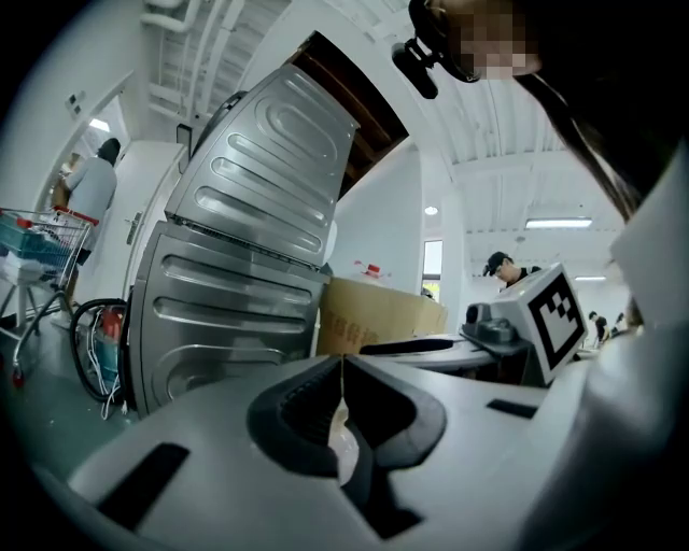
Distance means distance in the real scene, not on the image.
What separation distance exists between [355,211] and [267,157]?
4.419ft

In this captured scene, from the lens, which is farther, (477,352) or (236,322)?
(236,322)

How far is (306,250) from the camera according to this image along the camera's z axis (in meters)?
0.501

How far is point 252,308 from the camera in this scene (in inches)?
15.18

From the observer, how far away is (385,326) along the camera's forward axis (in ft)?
1.940

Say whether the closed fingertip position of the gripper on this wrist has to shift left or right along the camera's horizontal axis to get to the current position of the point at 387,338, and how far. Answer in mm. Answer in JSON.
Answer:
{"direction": "right", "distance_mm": 153}

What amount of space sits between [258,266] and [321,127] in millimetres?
590

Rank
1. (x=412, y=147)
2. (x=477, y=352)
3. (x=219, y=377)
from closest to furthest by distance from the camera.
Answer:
1. (x=477, y=352)
2. (x=219, y=377)
3. (x=412, y=147)

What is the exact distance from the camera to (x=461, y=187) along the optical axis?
1859 mm

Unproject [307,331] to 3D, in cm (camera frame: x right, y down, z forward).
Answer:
(-12.0, 18.5, 50.9)

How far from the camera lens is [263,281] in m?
0.407

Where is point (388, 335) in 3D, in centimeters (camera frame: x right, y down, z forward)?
(16.5, 22.4, 57.8)

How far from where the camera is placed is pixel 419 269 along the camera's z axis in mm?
1117

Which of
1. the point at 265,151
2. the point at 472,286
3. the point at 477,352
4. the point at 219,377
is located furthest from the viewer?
the point at 472,286

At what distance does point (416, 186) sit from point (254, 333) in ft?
5.062

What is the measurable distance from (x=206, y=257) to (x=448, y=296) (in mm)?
2029

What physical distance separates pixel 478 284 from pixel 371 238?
5881mm

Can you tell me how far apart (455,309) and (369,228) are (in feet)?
4.191

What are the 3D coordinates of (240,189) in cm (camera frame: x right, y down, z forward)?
(-26.4, -22.0, 34.6)

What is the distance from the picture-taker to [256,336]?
0.392 m

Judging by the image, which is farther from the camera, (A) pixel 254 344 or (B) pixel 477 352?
(A) pixel 254 344

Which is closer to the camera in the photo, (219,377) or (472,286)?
(219,377)

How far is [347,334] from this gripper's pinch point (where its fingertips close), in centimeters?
61.5

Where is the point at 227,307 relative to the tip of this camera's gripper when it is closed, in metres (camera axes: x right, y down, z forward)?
(-0.290, 0.023, 0.231)

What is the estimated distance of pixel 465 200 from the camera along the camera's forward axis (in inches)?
82.06

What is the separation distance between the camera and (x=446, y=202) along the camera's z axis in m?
1.863

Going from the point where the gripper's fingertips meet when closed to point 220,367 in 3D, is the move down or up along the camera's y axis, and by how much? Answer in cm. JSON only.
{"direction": "down", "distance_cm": 17.7}
